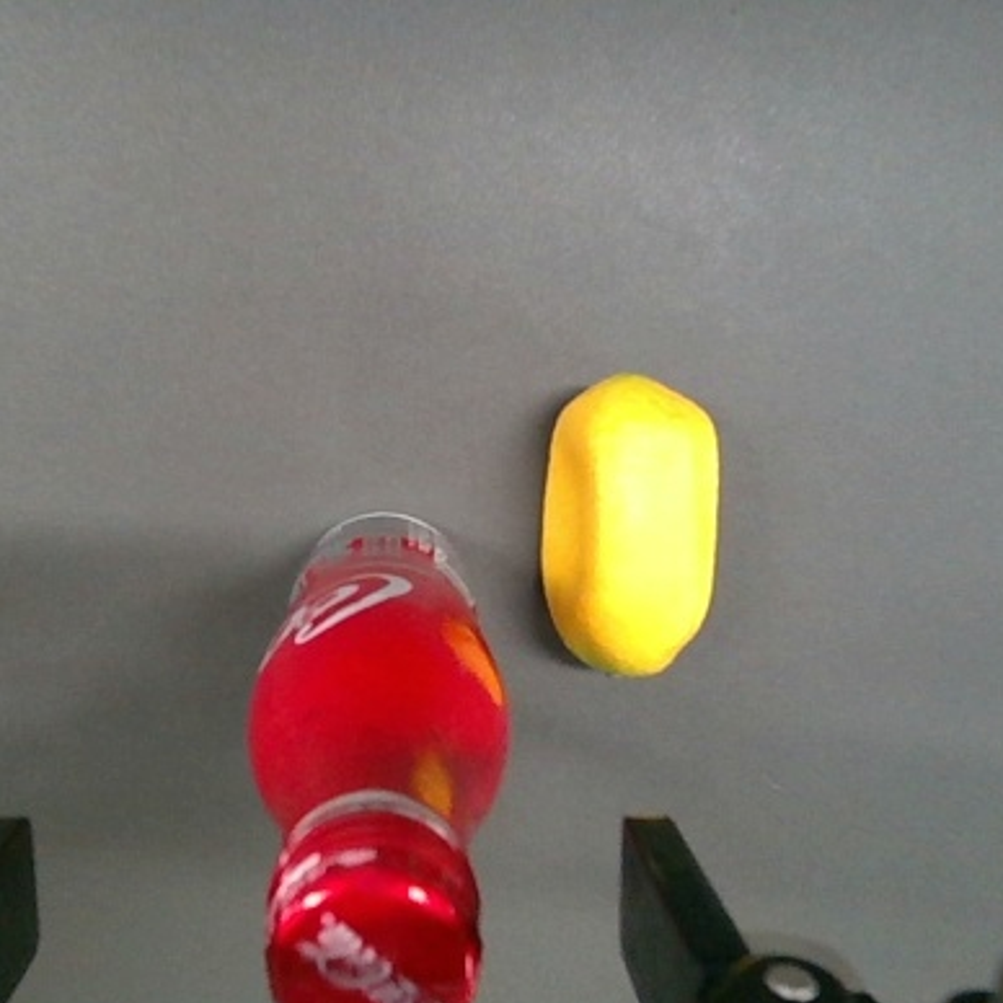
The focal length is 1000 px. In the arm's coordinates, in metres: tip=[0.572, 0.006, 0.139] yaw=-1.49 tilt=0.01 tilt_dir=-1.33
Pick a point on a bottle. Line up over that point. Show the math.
Bottle: pixel (381, 725)
Spot straight below the gripper: (317, 836)
Gap right in the picture ≈ 0.010 m
Gap up in the picture ≈ 0.015 m
Picture right, in the arm's axes = (cos(yaw), sin(yaw)) = (cos(-1.49), sin(-1.49)) = (0.081, -0.997)
Picture up, in the arm's axes = (-sin(yaw), cos(yaw)) = (0.997, 0.081)
Move = gap right × picture right + gap up × picture up = 0.010 × (0.081, -0.997) + 0.015 × (0.997, 0.081) = (0.016, -0.009) m
New position = tip + move = (0.572, 0.006) + (0.016, -0.009) = (0.588, -0.003) m
Distance to move = √(0.016² + (-0.009)²) = 0.018 m
Lined up already (within 0.02 m)? 0.018 < 0.02, so yes
